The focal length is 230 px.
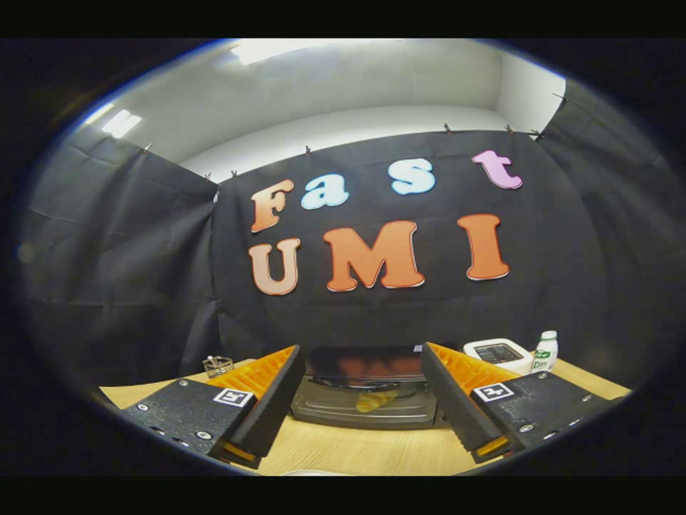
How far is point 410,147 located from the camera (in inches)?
32.43

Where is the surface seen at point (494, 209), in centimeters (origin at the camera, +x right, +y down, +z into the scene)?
(53.1, -19.9, 67.2)

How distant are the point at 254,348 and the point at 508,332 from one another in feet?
3.333

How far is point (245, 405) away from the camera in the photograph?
0.207 feet

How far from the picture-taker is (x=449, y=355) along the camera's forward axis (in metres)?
0.114

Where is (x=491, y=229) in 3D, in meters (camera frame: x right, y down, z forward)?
(0.503, -0.112, 0.664)

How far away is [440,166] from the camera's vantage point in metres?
0.766

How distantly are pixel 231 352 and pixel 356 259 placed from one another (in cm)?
80.5

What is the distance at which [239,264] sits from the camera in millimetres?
984

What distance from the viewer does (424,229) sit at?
2.426 ft

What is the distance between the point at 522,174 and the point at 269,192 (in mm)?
1108

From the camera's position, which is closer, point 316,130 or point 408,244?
point 408,244

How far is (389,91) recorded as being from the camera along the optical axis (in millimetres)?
1446

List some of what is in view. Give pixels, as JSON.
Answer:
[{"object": "toaster oven", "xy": [364, 400]}, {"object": "pale wooden tabletop", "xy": [354, 447]}]

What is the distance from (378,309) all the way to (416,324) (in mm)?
140

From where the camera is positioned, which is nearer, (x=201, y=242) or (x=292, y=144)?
(x=201, y=242)

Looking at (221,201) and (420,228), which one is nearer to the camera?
(420,228)

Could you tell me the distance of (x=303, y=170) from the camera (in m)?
0.961
